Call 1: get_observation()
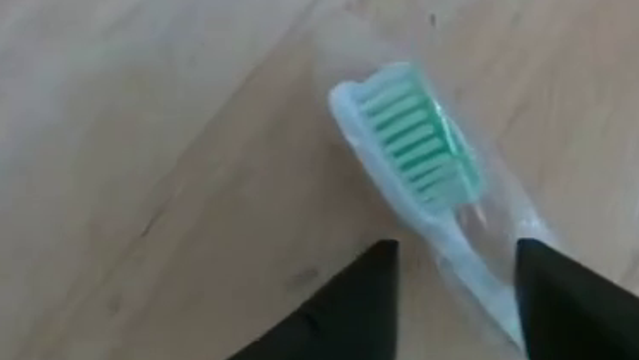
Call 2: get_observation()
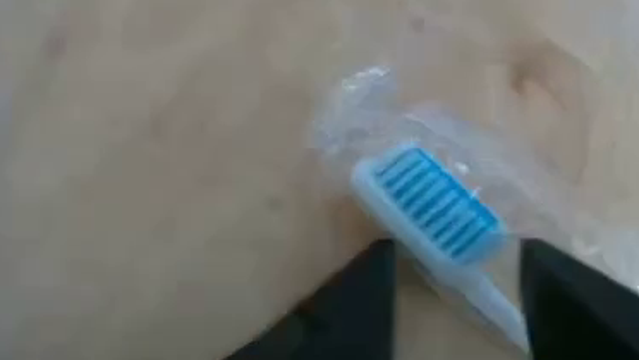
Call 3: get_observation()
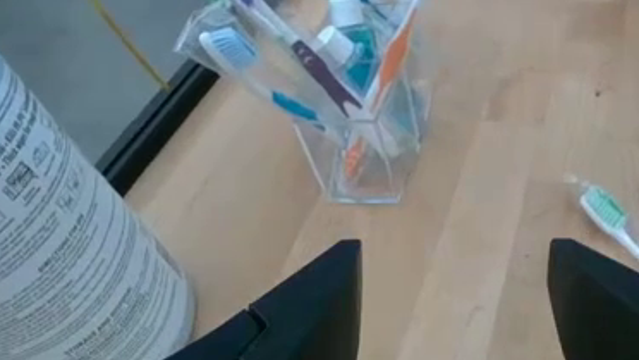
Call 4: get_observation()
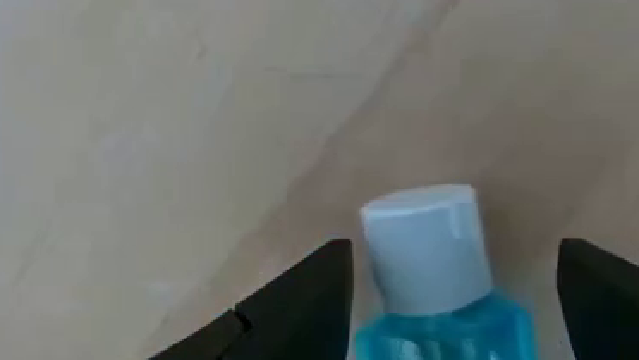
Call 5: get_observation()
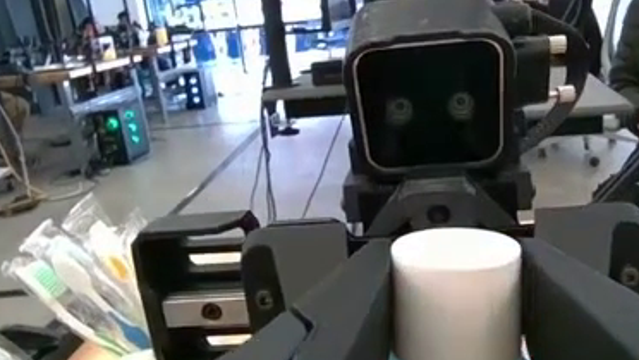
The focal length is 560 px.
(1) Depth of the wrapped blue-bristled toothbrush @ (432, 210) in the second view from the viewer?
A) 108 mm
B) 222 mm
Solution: A
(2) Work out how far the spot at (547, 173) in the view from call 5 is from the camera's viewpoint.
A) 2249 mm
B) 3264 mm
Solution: B
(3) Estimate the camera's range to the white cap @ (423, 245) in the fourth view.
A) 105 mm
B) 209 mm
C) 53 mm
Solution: A
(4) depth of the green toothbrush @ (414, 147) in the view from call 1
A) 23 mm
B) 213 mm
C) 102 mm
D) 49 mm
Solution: C
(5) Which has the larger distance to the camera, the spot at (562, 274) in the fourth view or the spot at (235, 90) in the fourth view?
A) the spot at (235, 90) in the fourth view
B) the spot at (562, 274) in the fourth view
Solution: A
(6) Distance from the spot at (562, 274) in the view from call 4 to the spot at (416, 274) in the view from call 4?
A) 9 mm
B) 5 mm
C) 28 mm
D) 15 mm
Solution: C
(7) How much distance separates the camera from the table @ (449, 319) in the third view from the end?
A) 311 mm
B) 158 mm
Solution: A
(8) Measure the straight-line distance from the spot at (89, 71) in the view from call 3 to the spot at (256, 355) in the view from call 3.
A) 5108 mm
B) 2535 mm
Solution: B
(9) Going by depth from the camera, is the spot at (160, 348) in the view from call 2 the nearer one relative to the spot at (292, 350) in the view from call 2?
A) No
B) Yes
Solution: A
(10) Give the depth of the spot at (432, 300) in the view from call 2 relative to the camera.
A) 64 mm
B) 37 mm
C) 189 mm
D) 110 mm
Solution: D
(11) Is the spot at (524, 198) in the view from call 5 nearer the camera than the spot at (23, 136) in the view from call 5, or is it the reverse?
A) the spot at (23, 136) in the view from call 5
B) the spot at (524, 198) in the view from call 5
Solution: B
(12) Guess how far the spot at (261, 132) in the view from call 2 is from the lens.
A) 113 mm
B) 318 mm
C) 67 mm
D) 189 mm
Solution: A
